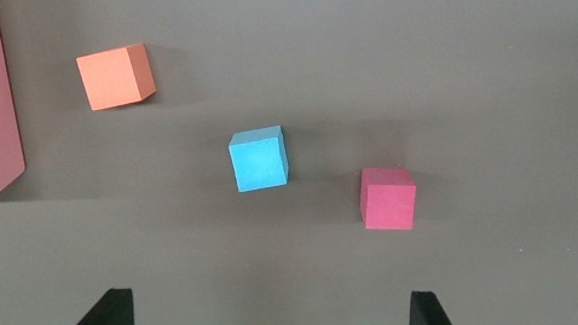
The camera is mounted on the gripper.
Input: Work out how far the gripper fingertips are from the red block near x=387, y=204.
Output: 421 mm.
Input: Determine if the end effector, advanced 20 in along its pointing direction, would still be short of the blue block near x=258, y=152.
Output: No.
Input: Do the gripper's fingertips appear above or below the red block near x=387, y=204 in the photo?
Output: Below.
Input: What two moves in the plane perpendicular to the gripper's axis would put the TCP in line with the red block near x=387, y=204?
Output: 111 mm right, 70 mm down.
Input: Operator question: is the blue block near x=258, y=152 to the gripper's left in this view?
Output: Yes.
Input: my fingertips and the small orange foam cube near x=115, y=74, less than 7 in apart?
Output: No.
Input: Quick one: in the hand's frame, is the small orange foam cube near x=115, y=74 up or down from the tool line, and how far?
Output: 87 mm up.
